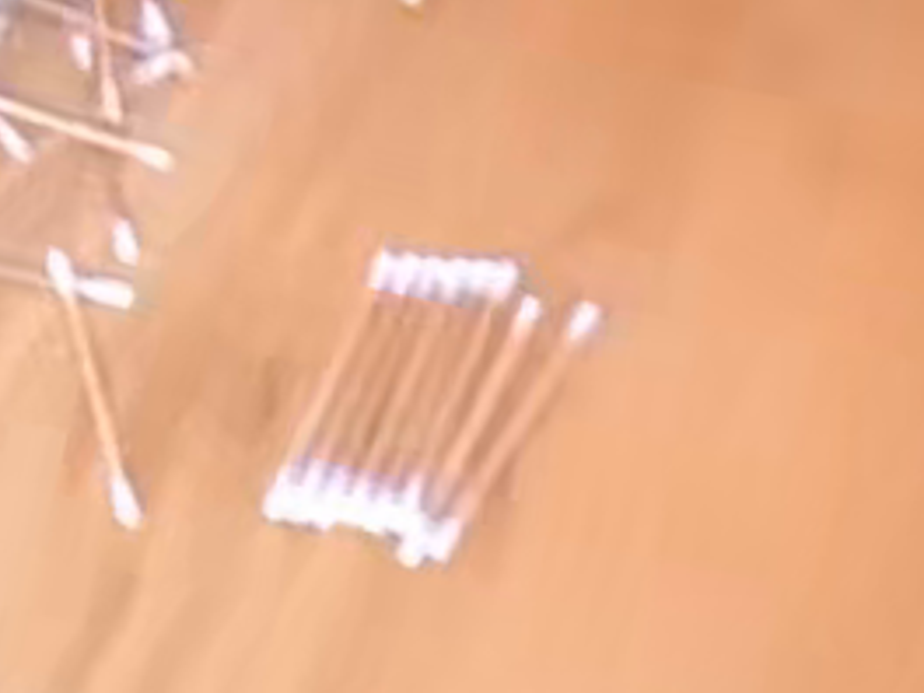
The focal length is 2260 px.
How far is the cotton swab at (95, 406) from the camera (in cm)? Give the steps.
Edges: (56, 249), (133, 528)
Physical span ≈ 5.9 cm
Span in the image = sqrt((133 - 56)^2 + (528 - 249)^2) = 289 px
Distance from the camera = focal length * physical span / span in the image = 2260 * 5.9 / 289 = 46.1 cm
